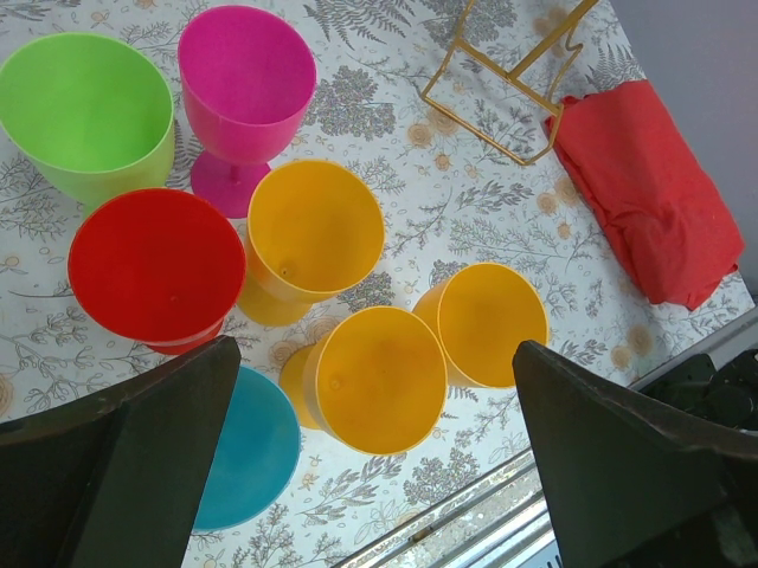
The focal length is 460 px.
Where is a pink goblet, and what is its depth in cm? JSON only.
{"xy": [245, 65], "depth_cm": 32.4}
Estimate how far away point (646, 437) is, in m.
0.077
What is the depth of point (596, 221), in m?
0.578
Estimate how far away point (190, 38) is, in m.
0.273
